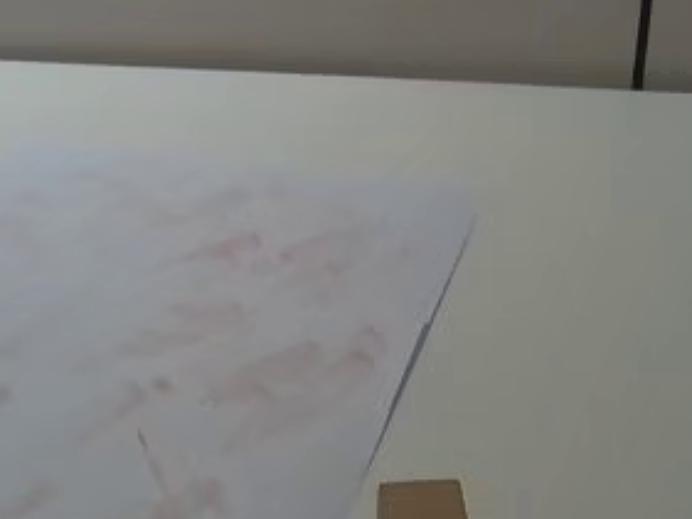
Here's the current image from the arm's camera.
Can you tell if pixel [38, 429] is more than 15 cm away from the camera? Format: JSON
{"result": true}

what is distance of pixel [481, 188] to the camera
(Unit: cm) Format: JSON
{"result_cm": 37.6}

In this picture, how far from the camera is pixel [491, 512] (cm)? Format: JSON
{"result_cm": 25.4}

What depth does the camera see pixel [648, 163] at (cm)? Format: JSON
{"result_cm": 38.1}

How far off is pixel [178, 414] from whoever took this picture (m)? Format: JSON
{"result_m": 0.292}

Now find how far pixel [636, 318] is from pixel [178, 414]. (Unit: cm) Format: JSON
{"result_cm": 14.9}

